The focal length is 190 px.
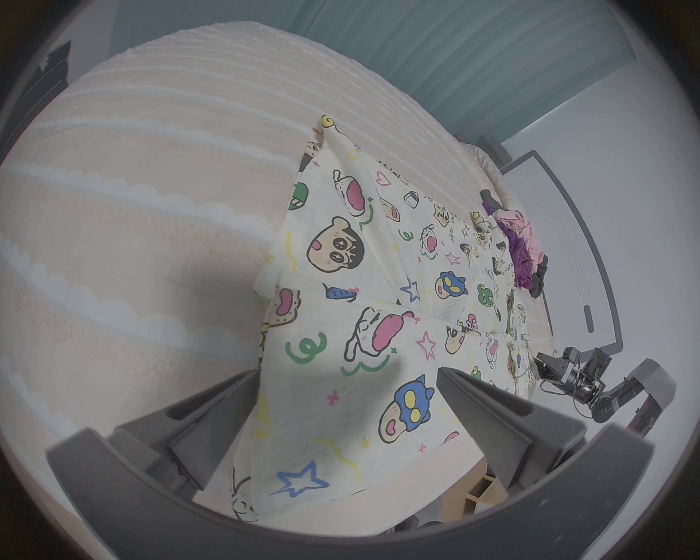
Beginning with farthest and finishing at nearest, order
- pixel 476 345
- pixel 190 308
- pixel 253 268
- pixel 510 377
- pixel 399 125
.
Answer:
pixel 399 125, pixel 510 377, pixel 476 345, pixel 253 268, pixel 190 308

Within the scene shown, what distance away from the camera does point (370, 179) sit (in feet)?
0.571

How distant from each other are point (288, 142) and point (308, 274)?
0.148 metres

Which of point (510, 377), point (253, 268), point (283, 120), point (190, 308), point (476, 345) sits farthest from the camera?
point (510, 377)

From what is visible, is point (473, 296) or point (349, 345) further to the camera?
point (473, 296)

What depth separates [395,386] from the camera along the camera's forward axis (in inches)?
4.71

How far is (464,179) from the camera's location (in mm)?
530

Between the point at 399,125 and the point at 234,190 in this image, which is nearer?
the point at 234,190

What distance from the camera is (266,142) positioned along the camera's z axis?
0.148 metres

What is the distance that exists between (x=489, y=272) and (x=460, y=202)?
0.180m

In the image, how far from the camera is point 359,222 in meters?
0.161

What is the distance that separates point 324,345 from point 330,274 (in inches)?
1.88

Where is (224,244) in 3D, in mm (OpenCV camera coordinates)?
(-78, -22, 105)

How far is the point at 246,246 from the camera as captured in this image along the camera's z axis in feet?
0.367

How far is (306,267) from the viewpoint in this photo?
123 millimetres

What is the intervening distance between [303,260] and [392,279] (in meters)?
0.076

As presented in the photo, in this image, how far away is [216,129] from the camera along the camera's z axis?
123 millimetres

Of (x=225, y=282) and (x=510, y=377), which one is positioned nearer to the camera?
(x=225, y=282)

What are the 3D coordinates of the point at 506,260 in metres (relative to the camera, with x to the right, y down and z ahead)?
(0.417, -0.052, 0.409)

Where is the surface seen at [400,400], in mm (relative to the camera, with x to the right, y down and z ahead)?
(36, 85, 117)

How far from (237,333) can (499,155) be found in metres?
2.001

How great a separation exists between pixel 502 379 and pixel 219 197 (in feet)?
1.382

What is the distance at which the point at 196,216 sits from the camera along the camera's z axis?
0.099m
